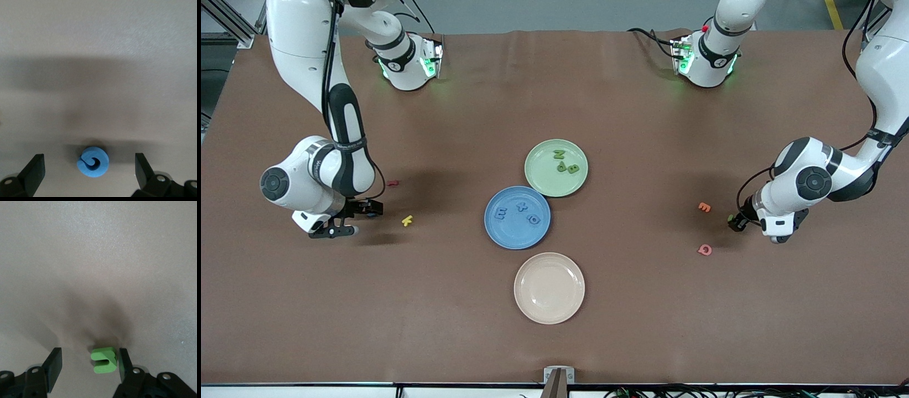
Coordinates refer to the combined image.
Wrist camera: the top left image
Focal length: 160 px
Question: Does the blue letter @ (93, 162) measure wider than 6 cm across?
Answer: no

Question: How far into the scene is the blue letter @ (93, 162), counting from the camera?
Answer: The blue letter @ (93, 162) has a depth from the camera of 16.2 cm.

